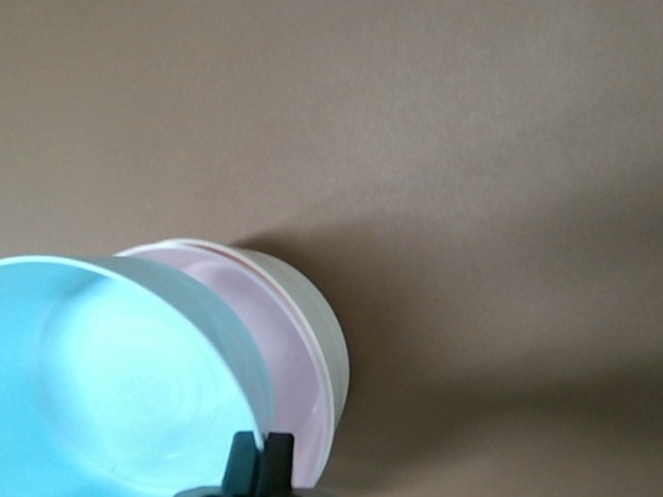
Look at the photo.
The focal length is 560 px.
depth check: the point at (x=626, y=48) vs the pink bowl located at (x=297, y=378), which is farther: the pink bowl located at (x=297, y=378)
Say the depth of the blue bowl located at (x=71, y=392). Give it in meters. 0.190 m
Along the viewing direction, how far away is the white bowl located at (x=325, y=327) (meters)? 0.222 m
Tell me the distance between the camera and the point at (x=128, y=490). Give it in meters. 0.191 m
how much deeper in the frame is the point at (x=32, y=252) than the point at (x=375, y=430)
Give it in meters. 0.078 m
